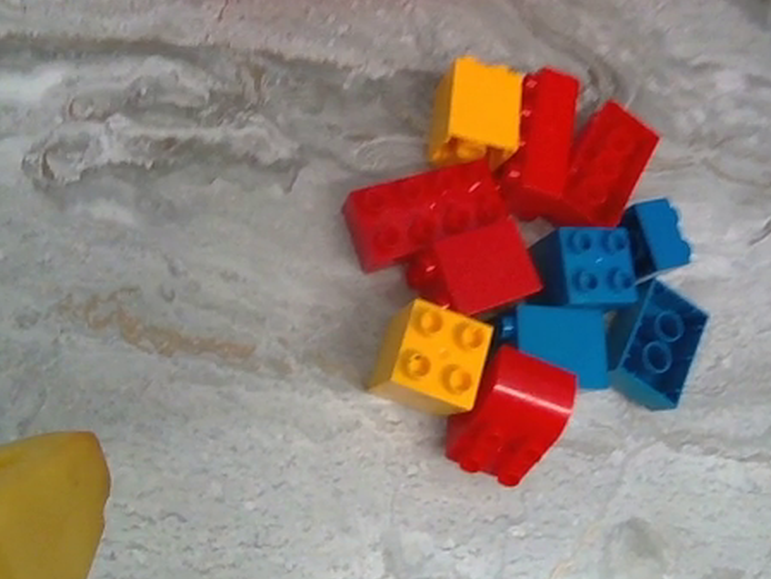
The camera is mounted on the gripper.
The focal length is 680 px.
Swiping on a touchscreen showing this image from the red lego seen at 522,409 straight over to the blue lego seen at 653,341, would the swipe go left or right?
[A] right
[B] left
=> A
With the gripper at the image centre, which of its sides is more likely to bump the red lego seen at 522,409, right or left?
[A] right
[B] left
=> A
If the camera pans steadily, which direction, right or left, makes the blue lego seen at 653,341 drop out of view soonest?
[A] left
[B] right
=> A
